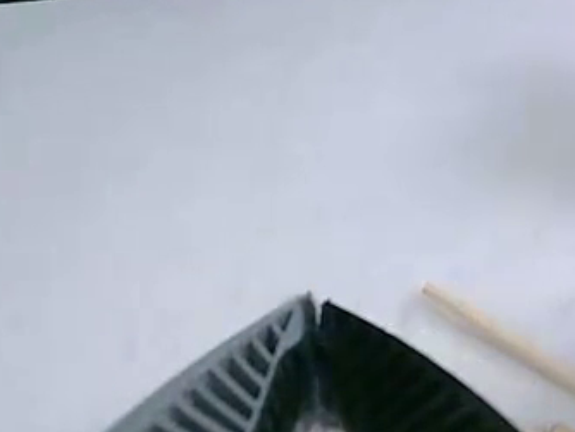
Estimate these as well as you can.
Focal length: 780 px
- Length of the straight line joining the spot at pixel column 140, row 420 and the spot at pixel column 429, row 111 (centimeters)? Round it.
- Approx. 27 cm.
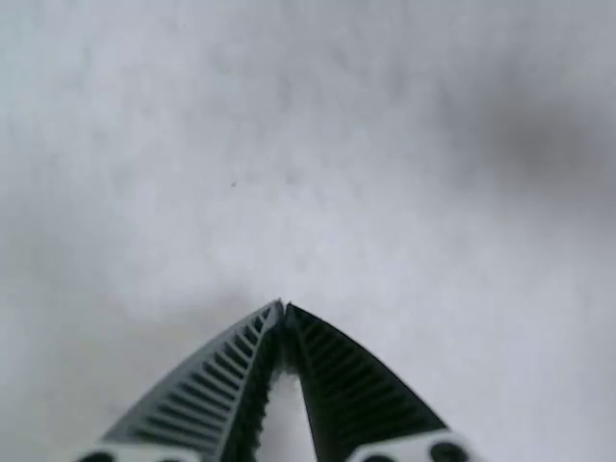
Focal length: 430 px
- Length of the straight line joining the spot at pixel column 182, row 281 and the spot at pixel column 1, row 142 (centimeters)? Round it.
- Approx. 10 cm.
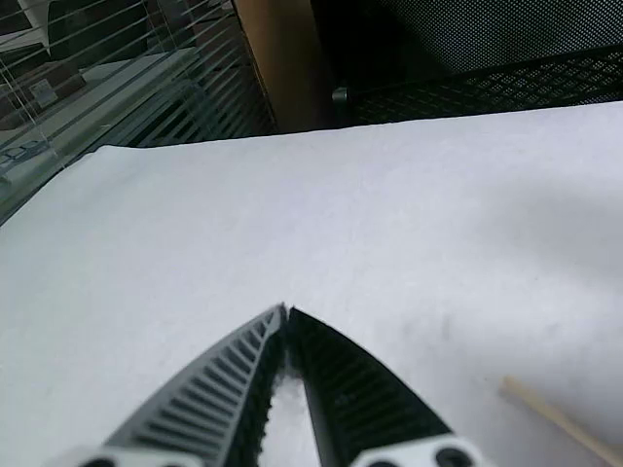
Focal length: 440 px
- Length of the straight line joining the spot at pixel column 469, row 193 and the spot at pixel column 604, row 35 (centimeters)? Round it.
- Approx. 44 cm.
